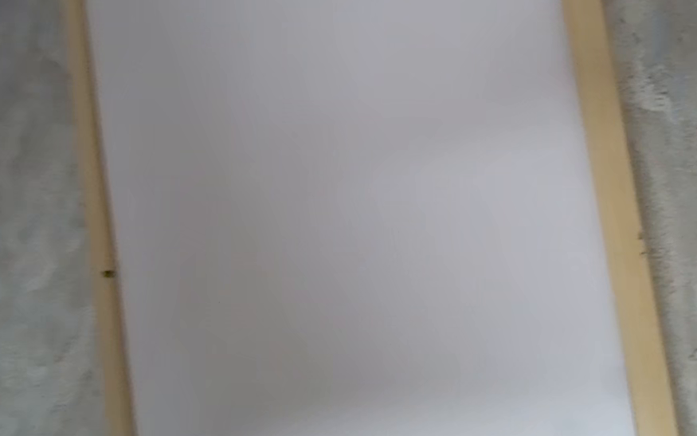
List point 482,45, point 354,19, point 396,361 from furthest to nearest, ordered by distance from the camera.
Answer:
point 354,19 > point 396,361 > point 482,45

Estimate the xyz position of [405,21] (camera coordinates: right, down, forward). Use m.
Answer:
(0.031, -0.091, 0.268)

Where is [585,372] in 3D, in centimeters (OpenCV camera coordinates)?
(10.2, 6.2, 21.2)

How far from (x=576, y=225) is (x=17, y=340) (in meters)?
0.425

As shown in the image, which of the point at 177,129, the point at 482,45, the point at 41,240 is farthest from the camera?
the point at 41,240

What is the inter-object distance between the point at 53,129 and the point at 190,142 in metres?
0.142

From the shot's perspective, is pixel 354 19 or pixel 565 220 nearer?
pixel 565 220

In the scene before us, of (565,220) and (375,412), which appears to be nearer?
(565,220)

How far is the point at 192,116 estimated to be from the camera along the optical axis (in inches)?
14.00

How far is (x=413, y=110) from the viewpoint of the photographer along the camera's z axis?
0.264 meters

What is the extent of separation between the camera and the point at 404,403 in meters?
0.263

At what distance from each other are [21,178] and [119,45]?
13.6 cm

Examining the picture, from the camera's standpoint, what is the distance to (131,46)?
0.392 m

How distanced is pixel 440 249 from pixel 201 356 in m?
0.171

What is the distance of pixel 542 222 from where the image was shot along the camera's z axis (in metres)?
0.225

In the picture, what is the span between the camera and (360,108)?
28.3cm

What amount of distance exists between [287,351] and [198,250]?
8.6 centimetres

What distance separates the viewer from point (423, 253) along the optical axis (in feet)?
0.849

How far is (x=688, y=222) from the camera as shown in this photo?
190 millimetres

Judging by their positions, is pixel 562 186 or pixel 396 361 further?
pixel 396 361

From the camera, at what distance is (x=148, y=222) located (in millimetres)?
377

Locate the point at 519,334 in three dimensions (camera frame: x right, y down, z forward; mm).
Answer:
(78, 50, 229)

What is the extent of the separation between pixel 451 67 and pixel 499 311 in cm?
11.0
